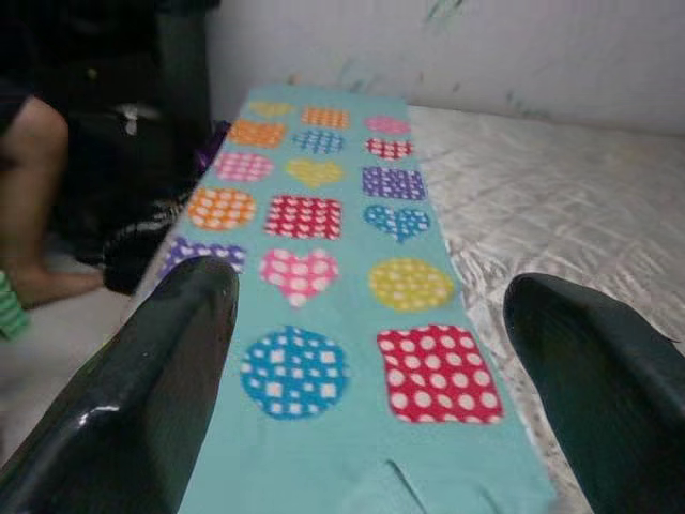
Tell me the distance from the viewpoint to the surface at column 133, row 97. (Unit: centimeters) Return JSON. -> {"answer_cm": 102.9}
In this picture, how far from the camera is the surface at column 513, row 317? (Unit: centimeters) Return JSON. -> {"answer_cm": 9.8}
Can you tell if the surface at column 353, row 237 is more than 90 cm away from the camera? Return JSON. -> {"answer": false}
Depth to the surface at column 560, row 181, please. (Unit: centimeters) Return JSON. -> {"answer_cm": 104.0}
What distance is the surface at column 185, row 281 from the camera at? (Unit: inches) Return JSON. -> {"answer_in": 3.3}
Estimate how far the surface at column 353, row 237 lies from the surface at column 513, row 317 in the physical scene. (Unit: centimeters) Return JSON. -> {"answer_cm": 65.2}
